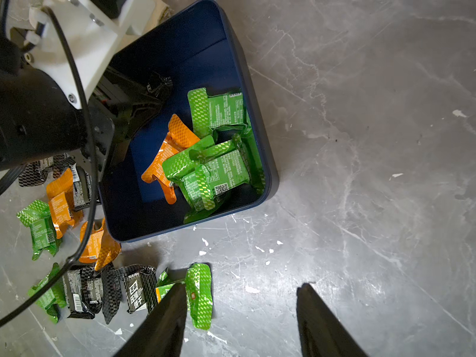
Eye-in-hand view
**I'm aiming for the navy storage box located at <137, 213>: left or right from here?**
Left.

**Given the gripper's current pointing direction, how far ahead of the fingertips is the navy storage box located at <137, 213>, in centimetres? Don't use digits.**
Fifteen centimetres.

